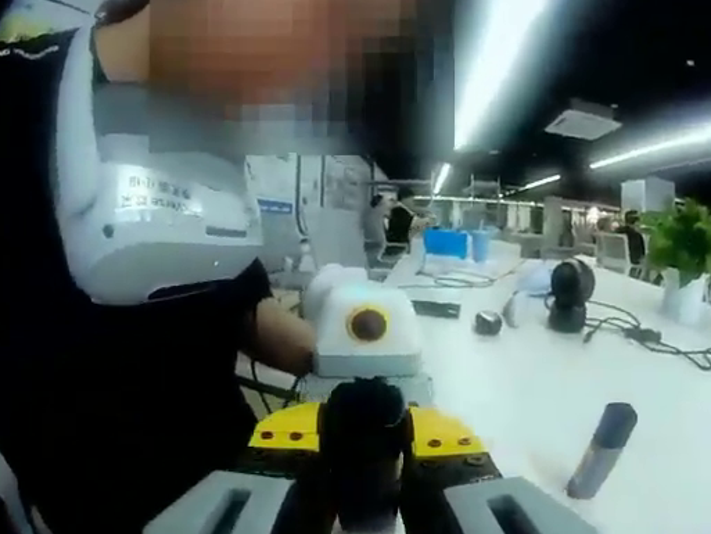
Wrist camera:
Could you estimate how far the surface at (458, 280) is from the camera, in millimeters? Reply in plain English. The estimated depth of the surface at (458, 280) from the camera is 941mm.
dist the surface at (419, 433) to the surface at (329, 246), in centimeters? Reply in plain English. A straight line from the surface at (419, 433) to the surface at (329, 246) would be 136cm long.
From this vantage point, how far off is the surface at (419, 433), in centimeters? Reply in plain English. Measured from the camera, the surface at (419, 433) is 8cm away.
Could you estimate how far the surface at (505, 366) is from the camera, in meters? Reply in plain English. From the lens, the surface at (505, 366) is about 0.36m away.
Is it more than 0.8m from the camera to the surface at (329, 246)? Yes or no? Yes
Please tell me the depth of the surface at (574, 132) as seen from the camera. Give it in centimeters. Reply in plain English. From the viewpoint of this photo, the surface at (574, 132) is 288cm away.
